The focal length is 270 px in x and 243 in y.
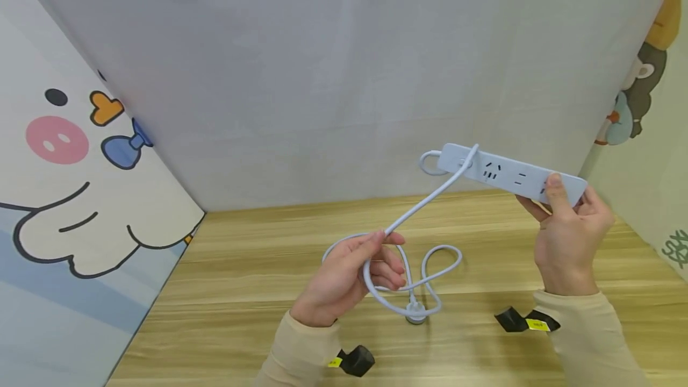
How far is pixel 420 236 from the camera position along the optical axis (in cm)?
63.7

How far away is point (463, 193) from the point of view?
2.301 ft

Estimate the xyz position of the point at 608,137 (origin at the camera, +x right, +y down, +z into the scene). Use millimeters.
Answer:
(560, -137, 590)

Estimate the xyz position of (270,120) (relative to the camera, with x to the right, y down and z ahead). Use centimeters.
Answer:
(-17.7, -18.5, 62.0)

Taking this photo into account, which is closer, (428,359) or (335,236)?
(428,359)

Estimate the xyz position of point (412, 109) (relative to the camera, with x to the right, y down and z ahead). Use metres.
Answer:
(0.140, -0.206, 0.600)

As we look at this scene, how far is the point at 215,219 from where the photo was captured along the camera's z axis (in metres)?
0.757

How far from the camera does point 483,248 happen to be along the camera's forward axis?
1.902 ft

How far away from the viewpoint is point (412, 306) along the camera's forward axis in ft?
1.583

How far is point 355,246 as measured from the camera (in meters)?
0.334

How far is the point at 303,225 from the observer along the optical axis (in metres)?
0.697

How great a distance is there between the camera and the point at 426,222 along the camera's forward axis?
26.05 inches

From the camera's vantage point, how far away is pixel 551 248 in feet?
1.032

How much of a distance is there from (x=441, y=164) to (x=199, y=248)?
2.009 ft

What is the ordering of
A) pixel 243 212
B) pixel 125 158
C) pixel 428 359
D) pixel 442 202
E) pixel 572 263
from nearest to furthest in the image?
pixel 572 263
pixel 428 359
pixel 125 158
pixel 442 202
pixel 243 212

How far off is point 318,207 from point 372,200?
0.485ft

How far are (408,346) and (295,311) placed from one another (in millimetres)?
248

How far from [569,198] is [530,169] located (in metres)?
0.055

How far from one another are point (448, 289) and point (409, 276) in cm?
7.5

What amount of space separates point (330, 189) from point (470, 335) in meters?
0.464

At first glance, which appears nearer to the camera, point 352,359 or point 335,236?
point 352,359

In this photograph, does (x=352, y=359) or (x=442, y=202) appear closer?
(x=352, y=359)

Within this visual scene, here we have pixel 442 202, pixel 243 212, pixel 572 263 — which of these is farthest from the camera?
pixel 243 212
